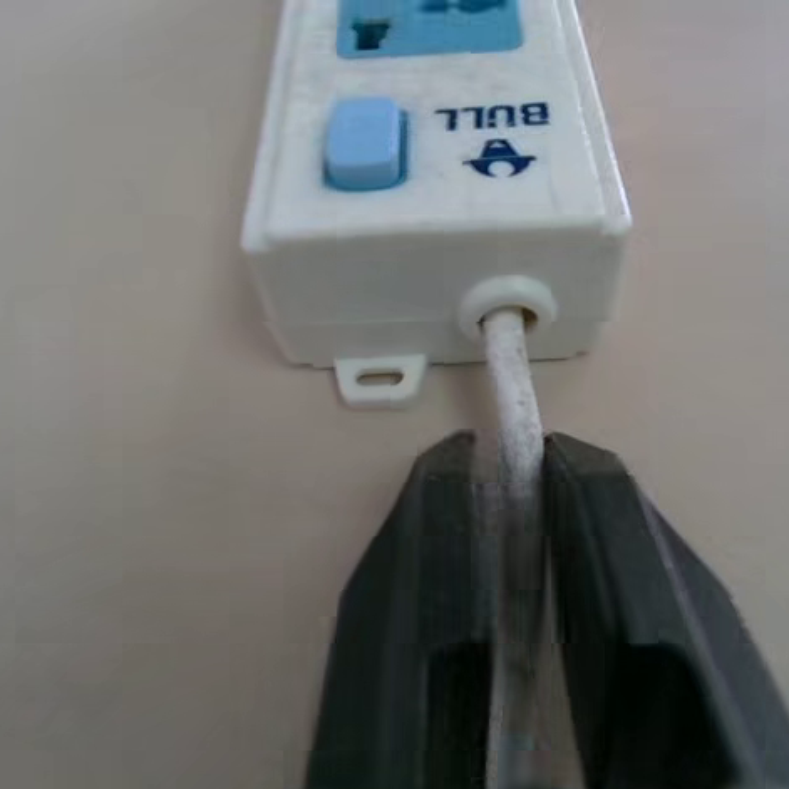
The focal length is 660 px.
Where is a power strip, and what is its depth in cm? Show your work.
Location: (438, 185)
Opposite edges: (248, 203), (625, 203)
Span in pixels = 625 - 248 = 377 px
Real span ≈ 5.9 cm
Distance from the camera = focal length · real span / span in pixels = 660 · 5.9 / 377 = 10.3 cm
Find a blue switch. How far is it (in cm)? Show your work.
Location: (367, 126)
Opposite edges: (325, 144), (404, 144)
Span in pixels = 404 - 325 = 79 px
Real span ≈ 1.2 cm
Distance from the camera = focal length · real span / span in pixels = 660 · 1.2 / 79 = 10.0 cm
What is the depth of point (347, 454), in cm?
11.8
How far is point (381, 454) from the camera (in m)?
0.12
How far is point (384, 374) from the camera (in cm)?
12.3
